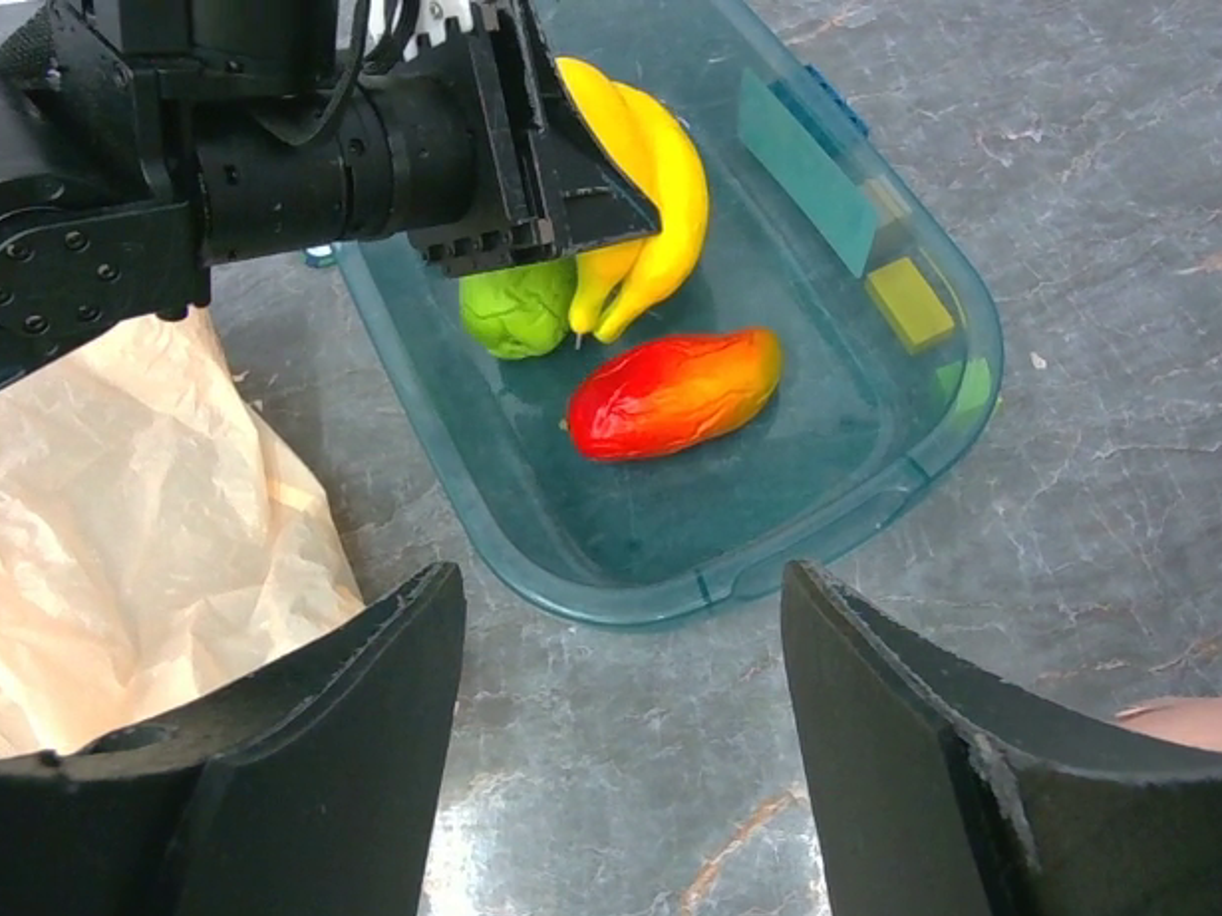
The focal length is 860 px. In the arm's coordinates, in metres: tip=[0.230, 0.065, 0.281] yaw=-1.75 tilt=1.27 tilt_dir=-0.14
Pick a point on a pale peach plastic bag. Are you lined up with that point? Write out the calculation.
Pale peach plastic bag: at (68, 555)
Going straight down, the gripper lands at: (714, 734)
Offset right in the image ≈ -0.273 m
Offset up in the image ≈ 0.069 m
Image right, in the arm's axes = (cos(yaw), sin(yaw)) = (cos(-1.75), sin(-1.75)) = (-0.178, -0.984)
Image up, in the arm's axes = (-sin(yaw), cos(yaw)) = (0.984, -0.178)
Move = offset right × image right + offset up × image up = -0.273 × (-0.178, -0.984) + 0.069 × (0.984, -0.178) = (0.116, 0.256) m
Target = tip + move = (0.230, 0.065) + (0.116, 0.256) = (0.346, 0.321) m
Length of the move = √(0.116² + 0.256²) = 0.281 m
Lined up (within 0.02 m)? 0.281 ≥ 0.02, so no
